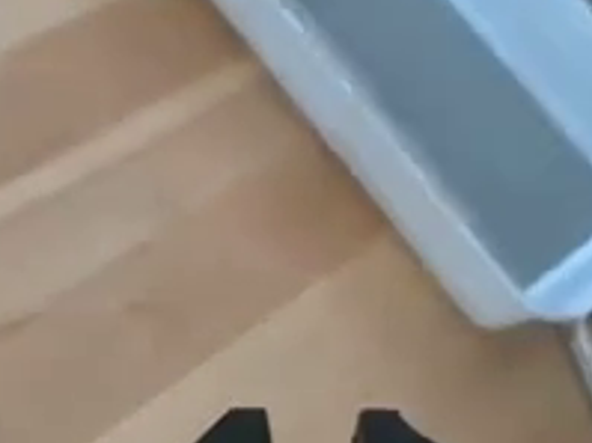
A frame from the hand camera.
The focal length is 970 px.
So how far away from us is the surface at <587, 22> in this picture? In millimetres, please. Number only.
412
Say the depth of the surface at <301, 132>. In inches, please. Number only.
15.5
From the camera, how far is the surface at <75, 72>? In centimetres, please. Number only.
37.1
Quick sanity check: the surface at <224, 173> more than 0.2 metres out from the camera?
Yes.
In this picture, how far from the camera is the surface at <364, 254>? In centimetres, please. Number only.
37.8
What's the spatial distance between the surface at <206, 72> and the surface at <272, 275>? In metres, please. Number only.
0.090
